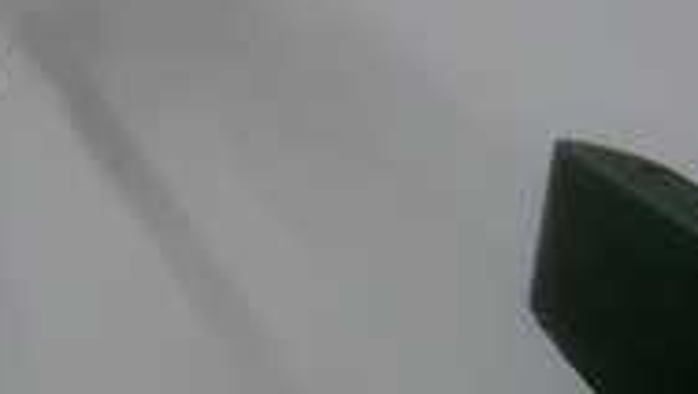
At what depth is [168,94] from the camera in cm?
28.7

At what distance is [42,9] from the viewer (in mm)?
317

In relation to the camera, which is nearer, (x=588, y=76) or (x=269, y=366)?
(x=269, y=366)

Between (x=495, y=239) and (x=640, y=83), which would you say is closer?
(x=495, y=239)

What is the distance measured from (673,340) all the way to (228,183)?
18.6 centimetres

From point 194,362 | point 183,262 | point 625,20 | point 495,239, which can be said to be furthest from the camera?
point 625,20

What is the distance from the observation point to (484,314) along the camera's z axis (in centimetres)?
23.5

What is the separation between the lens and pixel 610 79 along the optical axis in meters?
0.317

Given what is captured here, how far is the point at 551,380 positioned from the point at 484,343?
18 mm

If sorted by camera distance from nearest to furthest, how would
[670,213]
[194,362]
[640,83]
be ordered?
[670,213] < [194,362] < [640,83]

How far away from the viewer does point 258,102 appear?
28.8 cm

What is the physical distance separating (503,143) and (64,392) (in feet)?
0.539

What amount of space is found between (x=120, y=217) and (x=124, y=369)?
0.054 m

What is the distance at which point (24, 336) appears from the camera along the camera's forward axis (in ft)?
0.687

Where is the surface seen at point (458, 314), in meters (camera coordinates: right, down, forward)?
(0.028, 0.031, 0.234)

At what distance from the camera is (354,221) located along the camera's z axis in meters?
0.254

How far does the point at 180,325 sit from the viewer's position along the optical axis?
0.219m

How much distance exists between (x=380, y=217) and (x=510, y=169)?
5.0 centimetres

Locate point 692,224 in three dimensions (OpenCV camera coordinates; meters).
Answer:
(0.032, 0.002, 0.086)

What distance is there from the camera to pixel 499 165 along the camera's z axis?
0.913 ft

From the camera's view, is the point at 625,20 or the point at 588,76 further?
the point at 625,20

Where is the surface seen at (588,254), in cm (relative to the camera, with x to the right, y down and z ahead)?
(2.6, 0.6, 9.9)

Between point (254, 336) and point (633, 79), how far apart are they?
0.181 metres
